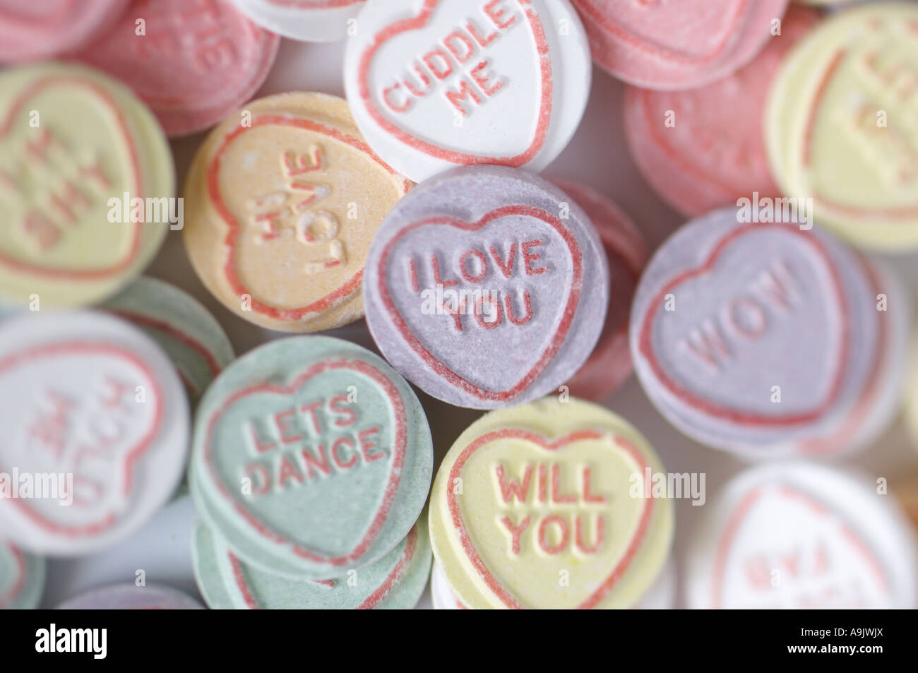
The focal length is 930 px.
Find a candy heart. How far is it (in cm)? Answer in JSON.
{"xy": [262, 222], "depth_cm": 7.2}
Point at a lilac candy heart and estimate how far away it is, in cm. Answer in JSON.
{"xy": [486, 287], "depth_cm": 7.2}
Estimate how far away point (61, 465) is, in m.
0.07
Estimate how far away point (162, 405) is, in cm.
6.7
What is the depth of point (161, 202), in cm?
6.7
